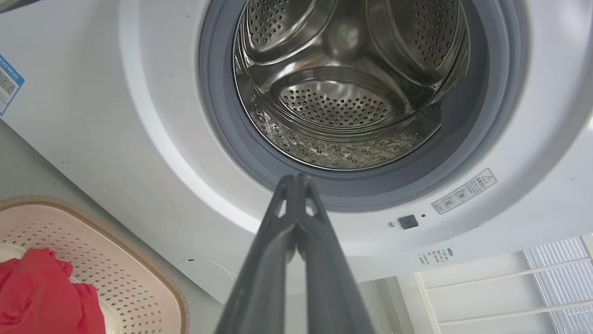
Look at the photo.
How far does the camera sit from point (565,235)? Close to 327 millimetres.
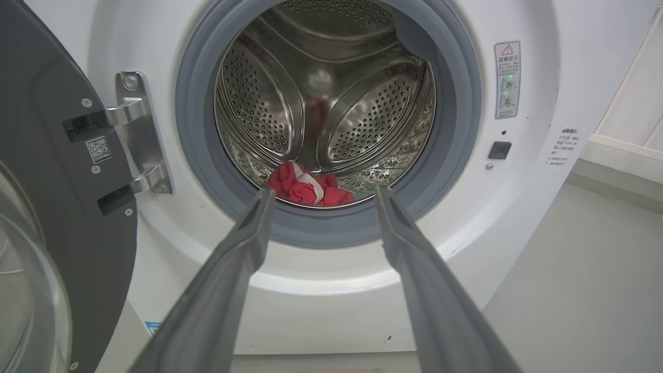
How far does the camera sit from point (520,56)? Close to 255 millimetres.
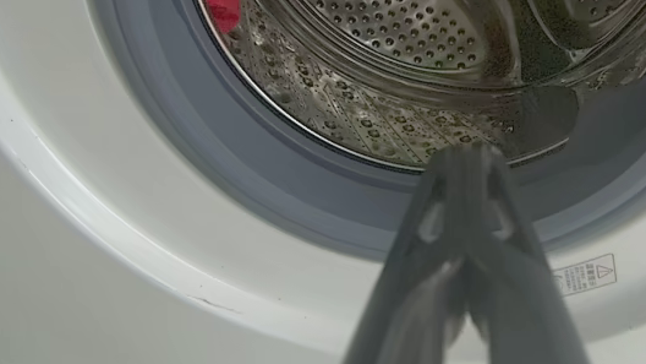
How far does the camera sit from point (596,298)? Close to 384 millimetres.
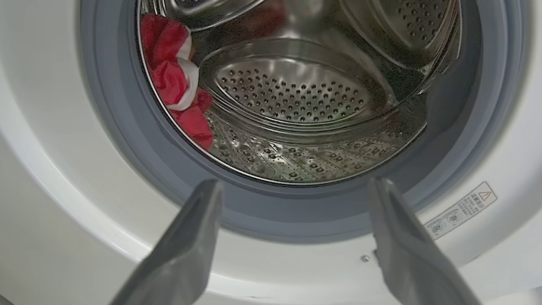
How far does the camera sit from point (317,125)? Close to 743 millimetres.
